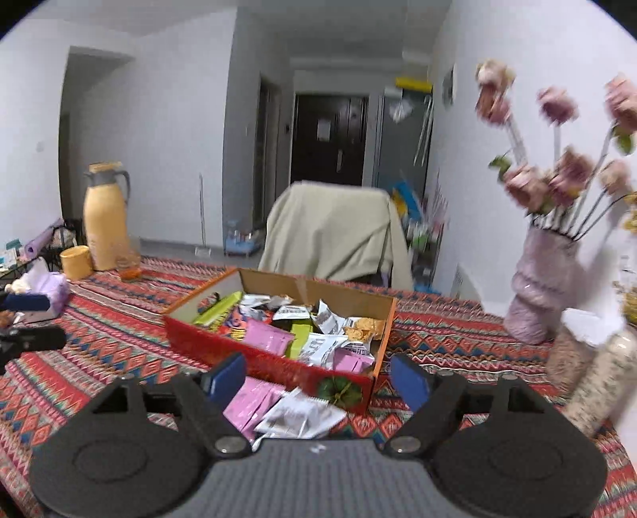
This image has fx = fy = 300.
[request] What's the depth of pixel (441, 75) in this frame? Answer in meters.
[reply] Roughly 1.946 m from the viewpoint.
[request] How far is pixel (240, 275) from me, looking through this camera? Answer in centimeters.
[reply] I'd estimate 59.5 cm.
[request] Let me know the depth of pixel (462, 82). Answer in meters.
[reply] 1.374 m, roughly.
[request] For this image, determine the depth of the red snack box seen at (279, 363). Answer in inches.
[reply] Around 13.7 in.
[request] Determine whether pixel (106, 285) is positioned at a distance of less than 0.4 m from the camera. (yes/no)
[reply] No
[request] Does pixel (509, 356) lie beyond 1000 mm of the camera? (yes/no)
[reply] No
